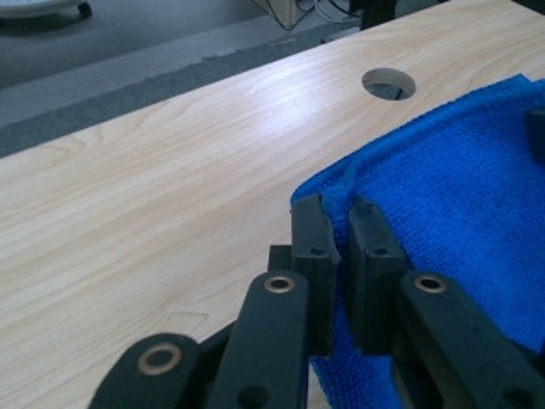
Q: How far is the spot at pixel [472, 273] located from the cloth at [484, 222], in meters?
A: Around 0.019m.
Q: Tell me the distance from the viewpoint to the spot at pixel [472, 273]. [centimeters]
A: I'd estimate 12.1cm.
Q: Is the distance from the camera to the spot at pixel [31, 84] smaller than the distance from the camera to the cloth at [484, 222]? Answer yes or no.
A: no
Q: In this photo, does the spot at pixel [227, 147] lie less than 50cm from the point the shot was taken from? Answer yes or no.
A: yes
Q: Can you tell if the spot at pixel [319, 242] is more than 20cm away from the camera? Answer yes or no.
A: no
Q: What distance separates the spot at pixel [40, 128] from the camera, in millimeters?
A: It's 1153mm away.
